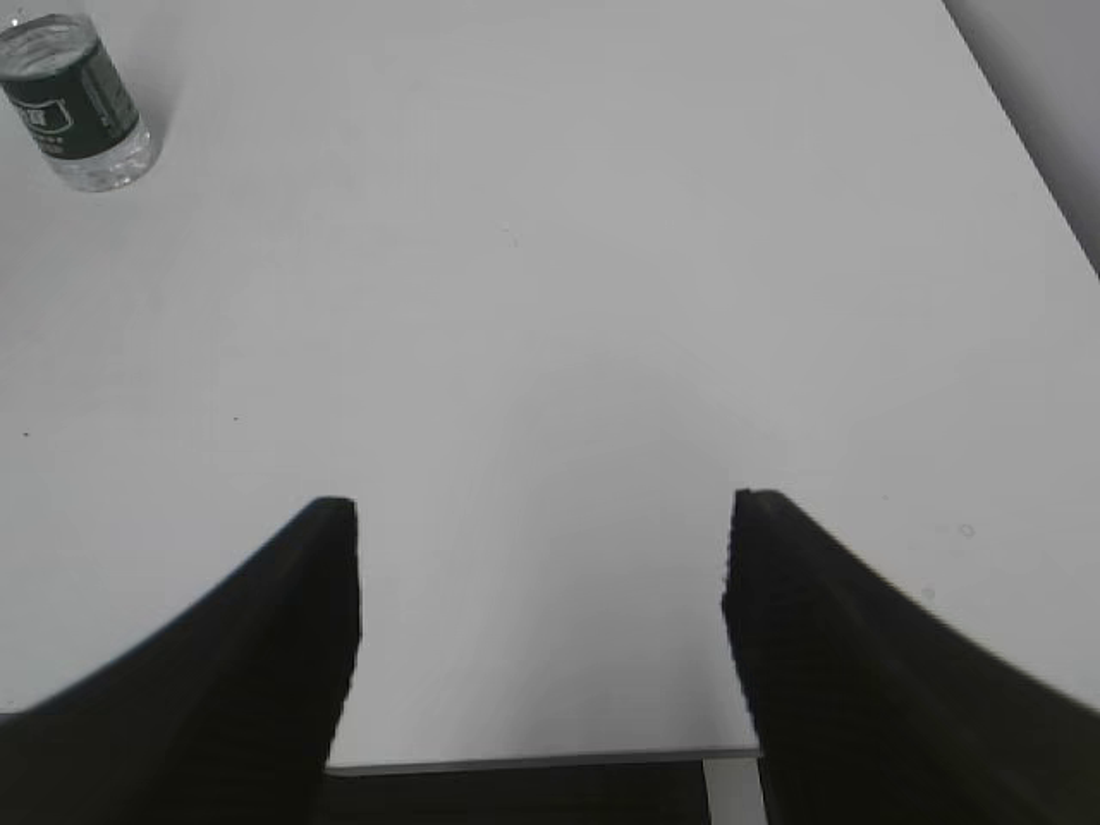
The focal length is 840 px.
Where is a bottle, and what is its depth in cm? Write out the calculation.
Location: (59, 76)
Edges: (20, 114), (114, 65)
Span in pixels = √((114 - 20)² + (114 - 65)²) = 106 px
Real span ≈ 5.4 cm
Depth = focal length · real span / span in pixels = 840 · 5.4 / 106 = 42.8 cm
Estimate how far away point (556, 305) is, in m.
0.45
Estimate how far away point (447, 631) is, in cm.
34.7
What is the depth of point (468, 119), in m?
0.54
